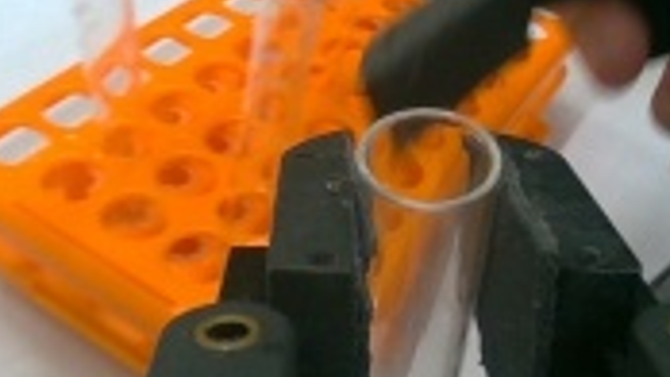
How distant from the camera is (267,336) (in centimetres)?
7.3

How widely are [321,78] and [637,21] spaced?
0.13 meters

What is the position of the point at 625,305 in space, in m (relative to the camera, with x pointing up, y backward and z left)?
(-0.011, -0.077, -0.027)

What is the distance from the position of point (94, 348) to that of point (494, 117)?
15.2 centimetres

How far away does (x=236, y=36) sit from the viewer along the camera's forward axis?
0.979ft

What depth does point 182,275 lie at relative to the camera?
21.7 centimetres

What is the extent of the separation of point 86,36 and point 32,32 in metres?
0.16

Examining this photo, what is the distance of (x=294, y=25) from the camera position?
0.20 m

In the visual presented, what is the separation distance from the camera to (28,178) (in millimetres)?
231

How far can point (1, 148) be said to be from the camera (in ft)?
0.85

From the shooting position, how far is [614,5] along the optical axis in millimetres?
172

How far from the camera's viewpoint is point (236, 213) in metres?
0.24

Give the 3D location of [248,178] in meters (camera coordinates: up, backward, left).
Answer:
(0.003, -0.240, 0.025)

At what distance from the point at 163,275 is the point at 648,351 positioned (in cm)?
16.0

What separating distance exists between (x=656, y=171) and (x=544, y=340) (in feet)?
1.00

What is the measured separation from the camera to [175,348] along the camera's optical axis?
72 mm

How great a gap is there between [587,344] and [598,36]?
0.364ft

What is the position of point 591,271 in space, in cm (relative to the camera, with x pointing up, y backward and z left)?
(-0.8, -7.6, -2.3)
